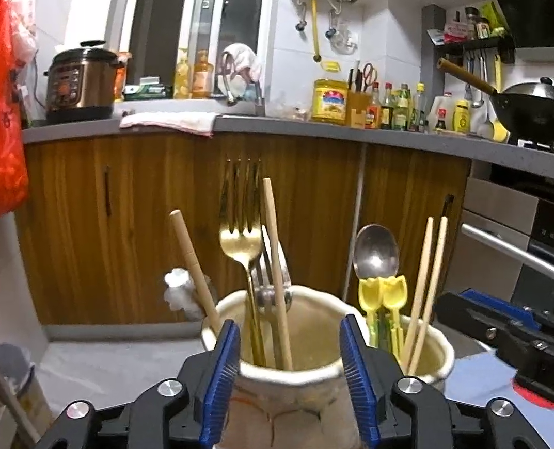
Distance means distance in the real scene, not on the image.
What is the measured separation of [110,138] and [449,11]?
1.576 meters

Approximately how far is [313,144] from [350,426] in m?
0.946

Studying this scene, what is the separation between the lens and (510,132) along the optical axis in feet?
2.292

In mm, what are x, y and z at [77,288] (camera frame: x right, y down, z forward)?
(-692, 207, 925)

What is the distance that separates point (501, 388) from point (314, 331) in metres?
0.281

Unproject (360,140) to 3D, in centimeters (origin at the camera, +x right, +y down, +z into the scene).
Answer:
(27.7, -28.5, 101.7)

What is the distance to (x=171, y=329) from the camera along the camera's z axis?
107.5cm

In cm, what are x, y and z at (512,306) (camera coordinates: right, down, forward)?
(14.8, 4.9, 15.5)

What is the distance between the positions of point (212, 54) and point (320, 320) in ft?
5.337

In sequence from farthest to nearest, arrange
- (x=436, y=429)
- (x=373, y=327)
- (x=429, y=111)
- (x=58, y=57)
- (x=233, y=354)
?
(x=429, y=111)
(x=58, y=57)
(x=373, y=327)
(x=233, y=354)
(x=436, y=429)

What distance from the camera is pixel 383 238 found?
0.236m

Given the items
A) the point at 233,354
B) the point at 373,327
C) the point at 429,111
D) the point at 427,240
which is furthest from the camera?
the point at 429,111

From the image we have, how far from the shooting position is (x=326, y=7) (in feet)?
4.424

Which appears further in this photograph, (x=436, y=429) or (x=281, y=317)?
(x=281, y=317)

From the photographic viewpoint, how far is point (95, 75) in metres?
0.868

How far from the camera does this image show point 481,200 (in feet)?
1.902

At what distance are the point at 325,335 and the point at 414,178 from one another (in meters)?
0.738

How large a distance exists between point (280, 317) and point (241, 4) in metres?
1.802

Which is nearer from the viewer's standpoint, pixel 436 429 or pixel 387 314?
pixel 436 429

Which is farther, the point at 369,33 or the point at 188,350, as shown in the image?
the point at 369,33

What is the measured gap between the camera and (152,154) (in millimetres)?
882

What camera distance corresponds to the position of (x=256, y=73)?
1254mm

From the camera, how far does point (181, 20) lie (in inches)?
53.57
